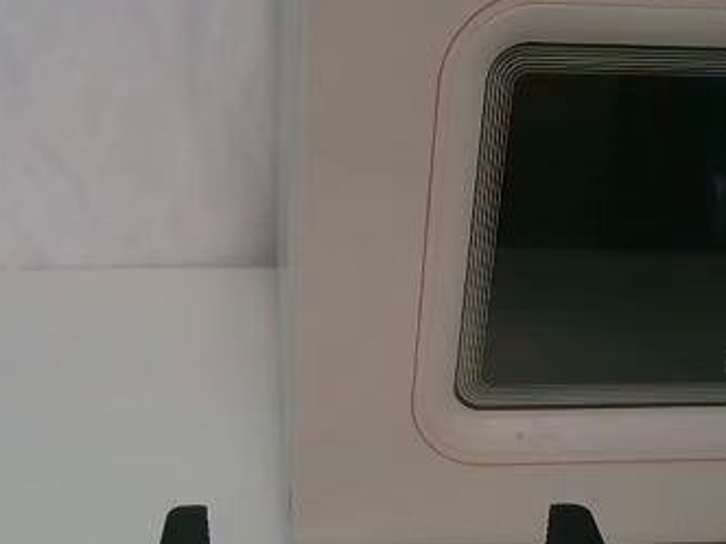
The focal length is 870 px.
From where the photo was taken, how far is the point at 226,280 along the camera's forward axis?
0.552m

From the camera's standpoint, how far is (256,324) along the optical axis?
509 mm

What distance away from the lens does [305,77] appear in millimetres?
240

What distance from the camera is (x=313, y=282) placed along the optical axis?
0.879ft

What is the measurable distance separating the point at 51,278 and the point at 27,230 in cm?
3.6

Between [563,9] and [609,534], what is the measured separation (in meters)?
0.193

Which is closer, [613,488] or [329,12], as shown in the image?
[329,12]

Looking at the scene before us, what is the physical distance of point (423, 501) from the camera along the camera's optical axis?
0.311 meters

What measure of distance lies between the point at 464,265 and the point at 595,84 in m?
0.067

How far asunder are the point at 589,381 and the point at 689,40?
11.6 centimetres

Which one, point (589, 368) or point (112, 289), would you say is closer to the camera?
point (589, 368)

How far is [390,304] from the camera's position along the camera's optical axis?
27.3 centimetres

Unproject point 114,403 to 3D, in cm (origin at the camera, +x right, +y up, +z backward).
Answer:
(-12.3, -6.5, -42.9)

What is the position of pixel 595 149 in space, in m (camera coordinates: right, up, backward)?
(0.070, 0.037, -0.262)

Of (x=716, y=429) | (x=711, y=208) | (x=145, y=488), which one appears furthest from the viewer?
(x=145, y=488)

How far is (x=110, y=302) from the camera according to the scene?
517 mm

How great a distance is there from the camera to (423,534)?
31.8 centimetres

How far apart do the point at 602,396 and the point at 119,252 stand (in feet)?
1.168

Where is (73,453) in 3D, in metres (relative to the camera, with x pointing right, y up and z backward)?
(-0.132, -0.083, -0.393)

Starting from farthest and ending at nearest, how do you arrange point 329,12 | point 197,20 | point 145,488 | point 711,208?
point 197,20, point 145,488, point 711,208, point 329,12

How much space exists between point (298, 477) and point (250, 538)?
71 mm

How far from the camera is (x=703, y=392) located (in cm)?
30.7
